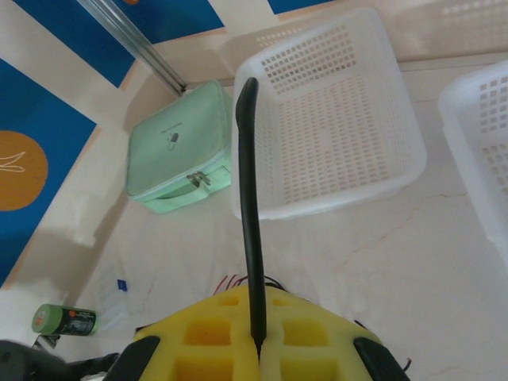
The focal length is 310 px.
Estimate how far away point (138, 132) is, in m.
0.708
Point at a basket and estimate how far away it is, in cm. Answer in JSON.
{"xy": [339, 143], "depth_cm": 53.4}
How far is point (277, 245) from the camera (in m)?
0.514
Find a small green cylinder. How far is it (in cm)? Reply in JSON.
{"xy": [51, 319], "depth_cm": 55.6}
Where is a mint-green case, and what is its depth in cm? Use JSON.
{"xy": [178, 163], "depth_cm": 59.3}
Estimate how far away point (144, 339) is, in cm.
6.3
